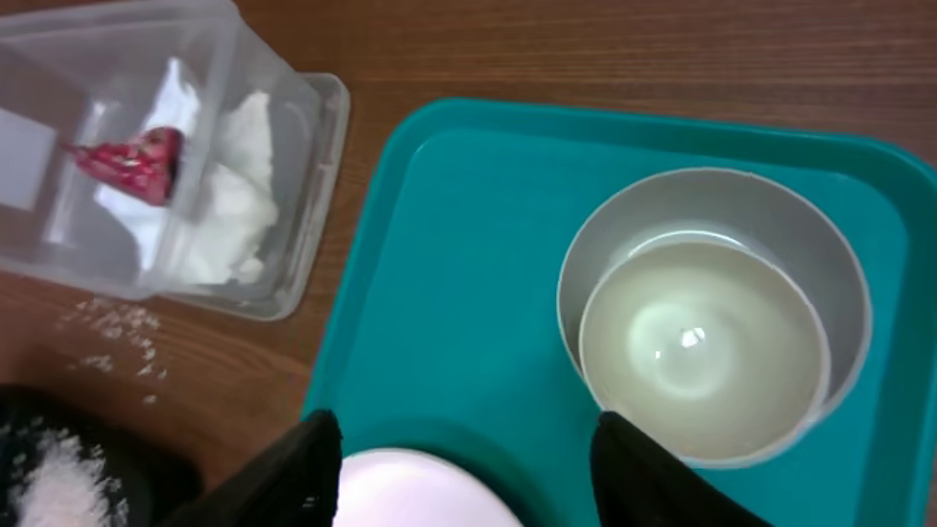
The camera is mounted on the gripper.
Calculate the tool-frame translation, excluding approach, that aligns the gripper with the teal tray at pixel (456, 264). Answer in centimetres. 0.7 cm to the left and 5.5 cm down
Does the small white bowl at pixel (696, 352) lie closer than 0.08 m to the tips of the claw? no
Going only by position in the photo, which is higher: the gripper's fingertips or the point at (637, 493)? the gripper's fingertips
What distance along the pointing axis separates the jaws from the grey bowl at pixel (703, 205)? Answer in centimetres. approx. 14.2 cm
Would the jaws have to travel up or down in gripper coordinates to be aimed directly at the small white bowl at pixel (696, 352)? down
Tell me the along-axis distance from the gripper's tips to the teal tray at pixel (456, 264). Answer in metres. approx. 0.200 m
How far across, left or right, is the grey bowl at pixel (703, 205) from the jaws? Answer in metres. 0.112 m to the right
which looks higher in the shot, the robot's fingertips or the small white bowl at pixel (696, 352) the small white bowl at pixel (696, 352)
